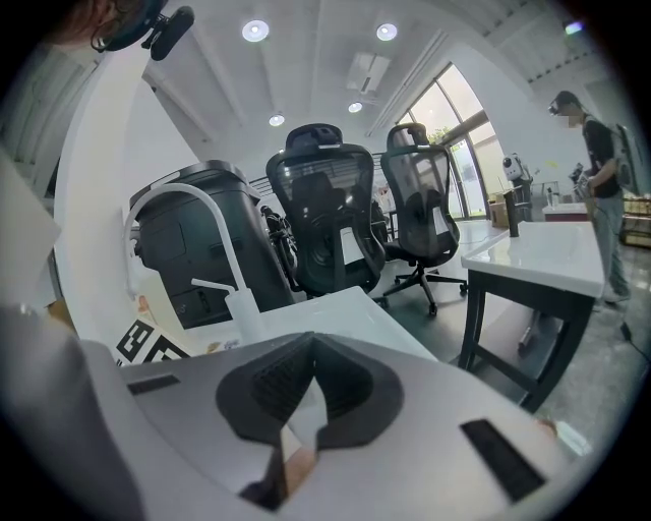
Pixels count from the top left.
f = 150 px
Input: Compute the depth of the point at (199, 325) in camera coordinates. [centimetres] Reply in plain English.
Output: The point at (199, 325) sits 46.7 centimetres from the camera.
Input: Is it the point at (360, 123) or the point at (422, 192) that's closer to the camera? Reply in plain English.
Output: Between the point at (360, 123) and the point at (422, 192), the one closer to the camera is the point at (422, 192).
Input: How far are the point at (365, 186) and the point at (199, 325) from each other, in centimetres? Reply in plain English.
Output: The segment joining the point at (365, 186) and the point at (199, 325) has a length of 92.0 centimetres.
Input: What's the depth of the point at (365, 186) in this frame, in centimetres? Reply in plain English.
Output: Relative to the camera, the point at (365, 186) sits at a depth of 67.8 centimetres.
